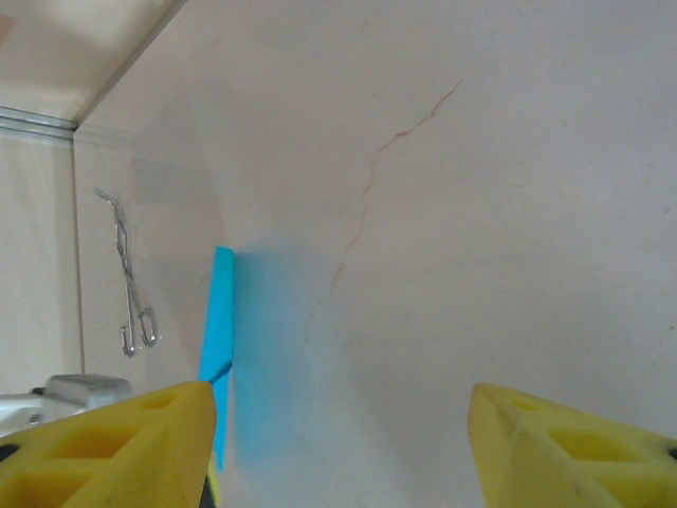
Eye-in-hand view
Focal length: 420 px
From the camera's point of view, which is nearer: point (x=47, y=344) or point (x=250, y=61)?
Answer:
Point (x=250, y=61).
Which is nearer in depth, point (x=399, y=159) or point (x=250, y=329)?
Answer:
Point (x=399, y=159).
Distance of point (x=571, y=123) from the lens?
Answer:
Roughly 18.9 cm.
